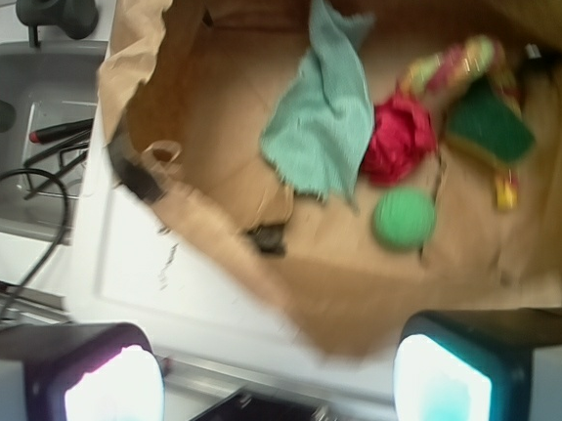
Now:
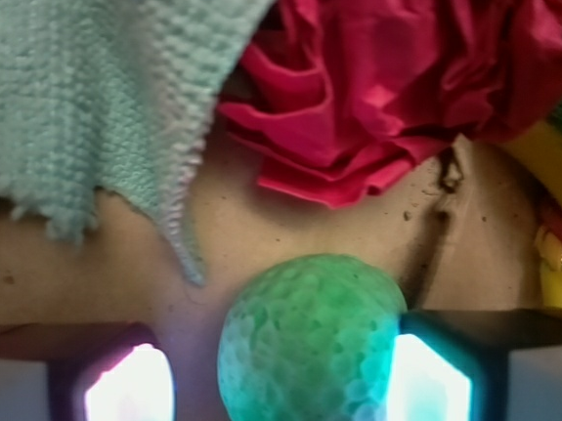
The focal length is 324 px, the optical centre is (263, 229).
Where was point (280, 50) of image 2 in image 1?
[370, 153]
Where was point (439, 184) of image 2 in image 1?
[442, 165]
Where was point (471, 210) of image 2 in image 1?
[459, 172]
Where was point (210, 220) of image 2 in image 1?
[358, 194]
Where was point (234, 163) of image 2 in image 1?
[362, 176]
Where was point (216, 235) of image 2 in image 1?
[360, 199]
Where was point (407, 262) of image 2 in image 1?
[432, 197]
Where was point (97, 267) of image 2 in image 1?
[329, 213]
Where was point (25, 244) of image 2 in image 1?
[309, 209]
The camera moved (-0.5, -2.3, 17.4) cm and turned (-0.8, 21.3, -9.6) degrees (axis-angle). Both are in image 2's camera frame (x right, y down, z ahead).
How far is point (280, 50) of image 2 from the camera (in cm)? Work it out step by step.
Match in image 1: (370, 153)
Lens distortion: small
With the camera's turn undone = (370, 153) rotated by (0.8, -21.3, 9.6) degrees = (257, 161)
Parallax in y = 161 − 50 = 111 px
Pixels from centre = 161 − 229 = -68 px
Depth = (focal length × move down − pixels from centre × move ahead) ÷ parallax = (324 × (-2.3) − (-68) × 17.4) ÷ 111 = (-745.2 − (-1183.2)) ÷ 111 = 438 ÷ 111 = 3.9 cm
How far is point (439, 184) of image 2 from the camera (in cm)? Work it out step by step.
Match in image 1: (442, 165)
Lens distortion: small
With the camera's turn undone = (442, 165) rotated by (0.8, -21.3, 9.6) degrees = (314, 186)
Parallax in x = 314 − 439 = -125 px
Pixels from centre = 314 − 263 = 51 px
Depth = (focal length × move right − pixels from centre × move ahead) ÷ parallax = (324 × (-0.5) − 51 × 17.4) ÷ (-125) = (-162 − 887.4) ÷ (-125) = -1049.4 ÷ (-125) = 8.4 cm
